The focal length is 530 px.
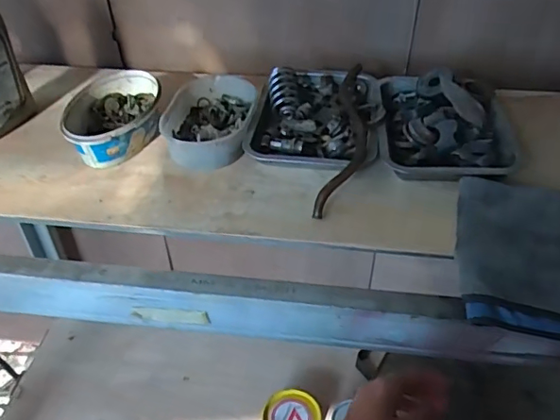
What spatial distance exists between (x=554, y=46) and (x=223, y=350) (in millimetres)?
998

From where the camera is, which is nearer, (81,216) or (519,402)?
(81,216)

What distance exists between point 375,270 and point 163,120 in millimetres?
807

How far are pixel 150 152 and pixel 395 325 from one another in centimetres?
42.3

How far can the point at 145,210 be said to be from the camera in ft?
2.248

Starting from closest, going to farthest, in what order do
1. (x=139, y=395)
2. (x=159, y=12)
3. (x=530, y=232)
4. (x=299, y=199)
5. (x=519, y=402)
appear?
(x=530, y=232)
(x=299, y=199)
(x=159, y=12)
(x=519, y=402)
(x=139, y=395)

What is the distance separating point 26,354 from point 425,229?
1.577 meters

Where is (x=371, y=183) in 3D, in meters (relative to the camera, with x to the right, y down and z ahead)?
(0.122, -0.035, 0.701)

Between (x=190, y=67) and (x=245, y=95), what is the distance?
0.753ft

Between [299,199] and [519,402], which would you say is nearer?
[299,199]

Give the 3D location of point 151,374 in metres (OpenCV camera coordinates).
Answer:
(-0.325, 0.416, 1.330)

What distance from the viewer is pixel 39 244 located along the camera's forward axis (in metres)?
1.271

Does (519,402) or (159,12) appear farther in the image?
(519,402)

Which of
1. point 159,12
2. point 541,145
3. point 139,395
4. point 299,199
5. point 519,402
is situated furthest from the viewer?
point 139,395

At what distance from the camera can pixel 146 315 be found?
676 mm

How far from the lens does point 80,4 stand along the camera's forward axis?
935mm

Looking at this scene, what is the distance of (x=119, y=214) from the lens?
67.2 centimetres

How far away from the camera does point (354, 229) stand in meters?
0.674

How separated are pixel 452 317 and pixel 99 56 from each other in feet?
2.601

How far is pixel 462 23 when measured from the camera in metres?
0.923

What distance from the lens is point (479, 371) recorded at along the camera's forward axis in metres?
1.234

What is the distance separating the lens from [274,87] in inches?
32.18

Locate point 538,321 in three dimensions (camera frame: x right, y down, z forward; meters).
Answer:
(0.287, 0.124, 0.582)
